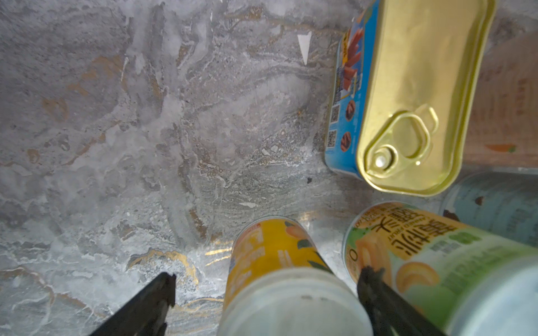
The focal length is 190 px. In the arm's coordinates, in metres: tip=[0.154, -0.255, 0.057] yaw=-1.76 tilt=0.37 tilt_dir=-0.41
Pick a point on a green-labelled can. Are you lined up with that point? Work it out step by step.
Green-labelled can: pixel (436, 255)
Going straight down, the gripper lands at: (262, 282)
Gap right in the picture ≈ 0.081 m
Gap up in the picture ≈ 0.015 m
Picture right, in the arm's axes = (cos(yaw), sin(yaw)) = (cos(-1.76), sin(-1.76)) = (-0.188, -0.982)
Picture up, in the arm's axes = (-sin(yaw), cos(yaw)) = (0.982, -0.188)
Move = gap right × picture right + gap up × picture up = 0.081 × (-0.188, -0.982) + 0.015 × (0.982, -0.188) = (0.000, -0.082) m
Goal = tip + move = (0.154, -0.255) + (0.000, -0.082) = (0.154, -0.337) m
Distance to move = √(0.000² + (-0.082)²) = 0.082 m
Lined up (within 0.02 m)? 0.082 ≥ 0.02, so no
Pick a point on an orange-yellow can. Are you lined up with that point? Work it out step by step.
Orange-yellow can: pixel (279, 255)
Going straight down, the gripper lands at: (262, 282)
Gap right in the picture ≈ 0.007 m
Gap up in the picture ≈ 0.015 m
Picture right, in the arm's axes = (cos(yaw), sin(yaw)) = (cos(-1.76), sin(-1.76)) = (-0.188, -0.982)
Picture up, in the arm's axes = (-sin(yaw), cos(yaw)) = (0.982, -0.188)
Move = gap right × picture right + gap up × picture up = 0.007 × (-0.188, -0.982) + 0.015 × (0.982, -0.188) = (0.013, -0.010) m
Goal = tip + move = (0.154, -0.255) + (0.013, -0.010) = (0.167, -0.265) m
Distance to move = √(0.013² + (-0.010)²) = 0.016 m
Lined up (within 0.02 m)? 0.016 < 0.02, so yes
